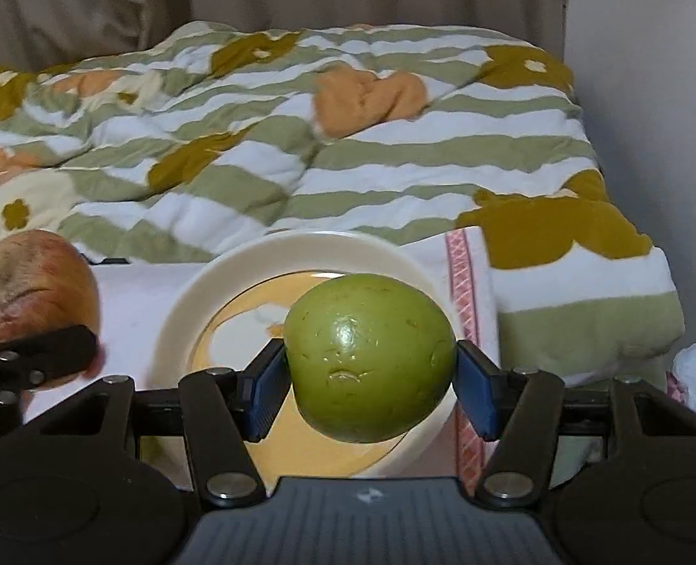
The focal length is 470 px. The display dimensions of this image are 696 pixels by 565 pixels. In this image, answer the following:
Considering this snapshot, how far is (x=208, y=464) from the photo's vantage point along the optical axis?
67 mm

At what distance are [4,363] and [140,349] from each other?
0.23 m

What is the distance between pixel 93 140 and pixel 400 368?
103.3 cm

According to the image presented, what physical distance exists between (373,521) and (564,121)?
0.83 m

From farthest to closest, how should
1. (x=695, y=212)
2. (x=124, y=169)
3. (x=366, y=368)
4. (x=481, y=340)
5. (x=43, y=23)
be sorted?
(x=43, y=23)
(x=124, y=169)
(x=695, y=212)
(x=481, y=340)
(x=366, y=368)

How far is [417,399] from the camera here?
0.12 meters

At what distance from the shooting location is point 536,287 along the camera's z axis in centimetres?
45.4

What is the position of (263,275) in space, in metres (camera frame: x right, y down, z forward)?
(-0.063, -0.005, 0.351)

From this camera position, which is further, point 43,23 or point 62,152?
point 43,23

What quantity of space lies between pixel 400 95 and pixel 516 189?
1.027 feet

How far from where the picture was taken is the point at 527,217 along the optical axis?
50.1cm

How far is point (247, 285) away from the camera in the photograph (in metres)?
0.35

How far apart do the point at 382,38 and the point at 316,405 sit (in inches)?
45.35

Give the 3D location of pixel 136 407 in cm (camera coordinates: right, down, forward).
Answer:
(-4.4, 2.7, 8.9)

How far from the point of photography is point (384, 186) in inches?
28.19

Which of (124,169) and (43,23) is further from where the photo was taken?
(43,23)

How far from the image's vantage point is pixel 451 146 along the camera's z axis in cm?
74.4

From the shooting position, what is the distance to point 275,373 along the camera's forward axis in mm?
121

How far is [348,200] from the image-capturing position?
694 mm

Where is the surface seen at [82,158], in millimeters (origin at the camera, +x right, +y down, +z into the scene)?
(-560, -246, 852)

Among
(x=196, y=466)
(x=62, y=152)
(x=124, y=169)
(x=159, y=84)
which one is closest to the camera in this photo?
(x=196, y=466)

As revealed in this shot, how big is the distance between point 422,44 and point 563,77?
0.34m
